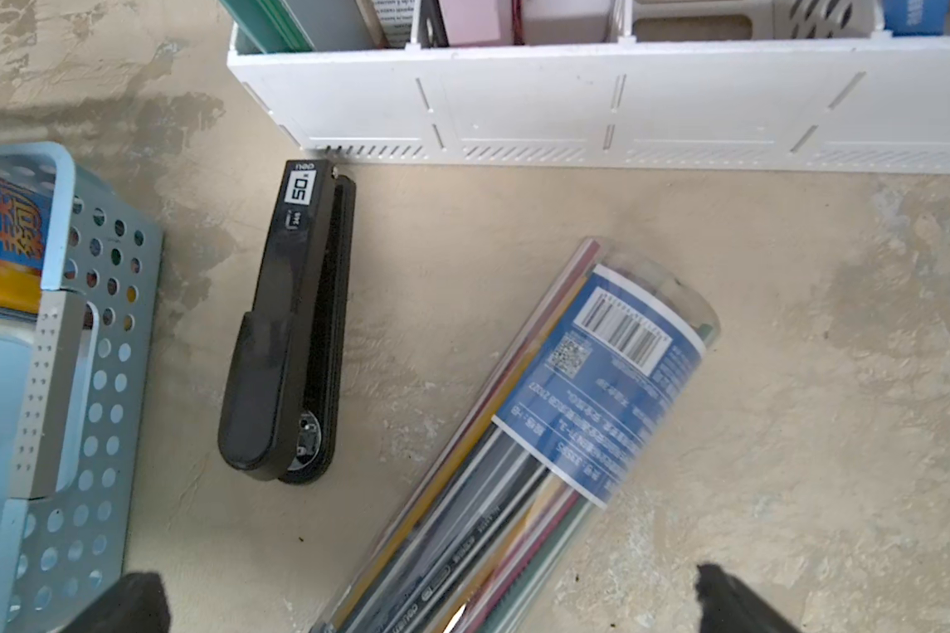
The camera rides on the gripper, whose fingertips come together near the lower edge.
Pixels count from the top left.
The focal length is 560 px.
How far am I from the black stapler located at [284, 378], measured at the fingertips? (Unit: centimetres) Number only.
16.0

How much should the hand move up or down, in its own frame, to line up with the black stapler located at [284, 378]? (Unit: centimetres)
5.1 down

